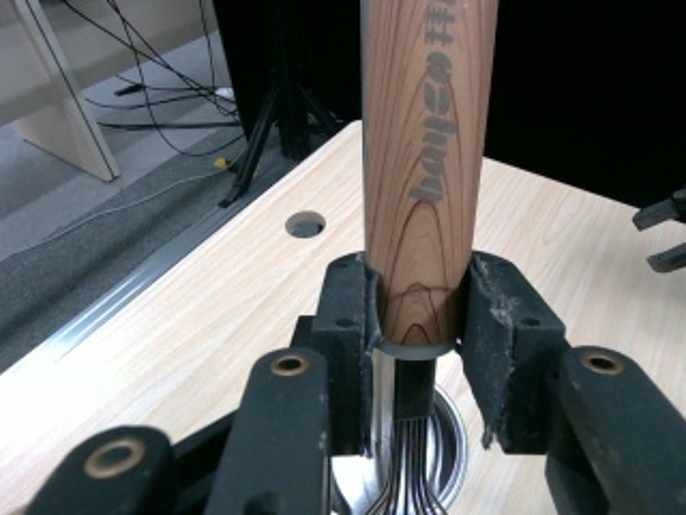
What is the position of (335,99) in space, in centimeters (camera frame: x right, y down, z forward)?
(-2.1, -50.7, 149.6)

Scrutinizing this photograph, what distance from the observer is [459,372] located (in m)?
0.424

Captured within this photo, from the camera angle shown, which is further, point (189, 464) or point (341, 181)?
point (341, 181)

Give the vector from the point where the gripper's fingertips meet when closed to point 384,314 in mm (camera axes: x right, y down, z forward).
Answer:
(-10, 6, -12)

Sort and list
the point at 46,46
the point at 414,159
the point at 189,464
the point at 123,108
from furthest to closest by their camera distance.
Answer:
the point at 123,108
the point at 46,46
the point at 414,159
the point at 189,464

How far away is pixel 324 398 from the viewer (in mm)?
63

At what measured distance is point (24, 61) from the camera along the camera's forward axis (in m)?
1.244

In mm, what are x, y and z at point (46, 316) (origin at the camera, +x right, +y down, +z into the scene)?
(-737, 147, 1208)

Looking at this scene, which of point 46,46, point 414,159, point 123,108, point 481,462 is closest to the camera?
point 414,159

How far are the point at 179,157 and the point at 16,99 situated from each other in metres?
0.497

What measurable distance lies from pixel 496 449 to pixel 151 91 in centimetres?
207.0

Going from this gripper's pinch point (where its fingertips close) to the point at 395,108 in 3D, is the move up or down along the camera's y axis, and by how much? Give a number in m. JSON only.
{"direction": "up", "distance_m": 0.034}

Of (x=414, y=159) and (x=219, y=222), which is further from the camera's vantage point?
(x=219, y=222)

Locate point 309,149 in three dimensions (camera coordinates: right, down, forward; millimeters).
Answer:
(-114, -383, 1655)

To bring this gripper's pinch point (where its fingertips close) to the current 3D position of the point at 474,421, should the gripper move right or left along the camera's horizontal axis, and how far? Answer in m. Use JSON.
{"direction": "right", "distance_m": 0.095}

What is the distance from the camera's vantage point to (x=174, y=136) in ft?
5.805

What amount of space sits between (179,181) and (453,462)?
4.712 feet

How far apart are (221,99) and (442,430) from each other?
181.5 centimetres

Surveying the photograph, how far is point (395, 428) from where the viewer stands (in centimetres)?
10.3

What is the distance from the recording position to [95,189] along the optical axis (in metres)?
1.548

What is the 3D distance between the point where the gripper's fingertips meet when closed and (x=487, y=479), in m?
0.314

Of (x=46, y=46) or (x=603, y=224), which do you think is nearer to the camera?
(x=603, y=224)

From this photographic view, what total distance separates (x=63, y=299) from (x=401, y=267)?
136.4 centimetres

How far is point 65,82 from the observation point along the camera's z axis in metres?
1.331

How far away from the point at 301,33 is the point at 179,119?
0.701 metres

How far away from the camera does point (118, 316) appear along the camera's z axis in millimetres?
486

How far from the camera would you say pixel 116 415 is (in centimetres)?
41.1
